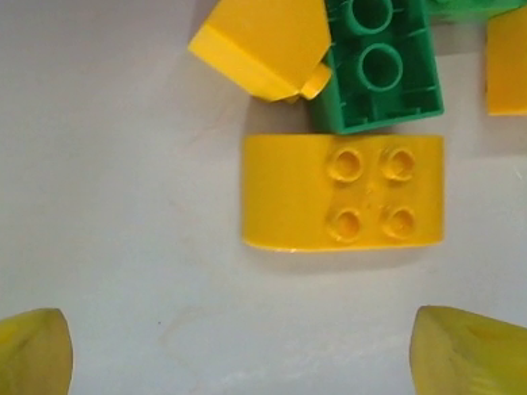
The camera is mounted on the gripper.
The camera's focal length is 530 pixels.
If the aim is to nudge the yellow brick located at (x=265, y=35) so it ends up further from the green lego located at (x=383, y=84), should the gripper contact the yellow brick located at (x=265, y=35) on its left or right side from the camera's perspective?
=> Right.
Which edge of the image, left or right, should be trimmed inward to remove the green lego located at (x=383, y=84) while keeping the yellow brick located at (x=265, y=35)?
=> Right.
